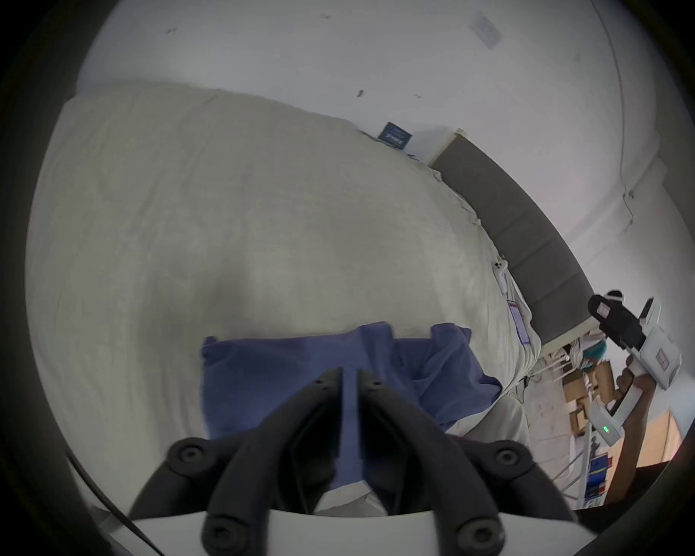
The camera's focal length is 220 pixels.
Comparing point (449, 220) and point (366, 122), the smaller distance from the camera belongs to point (449, 220).
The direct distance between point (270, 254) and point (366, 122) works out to 1039 millimetres.
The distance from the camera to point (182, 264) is 190 millimetres.
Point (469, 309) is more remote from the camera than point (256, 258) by 204 millimetres.
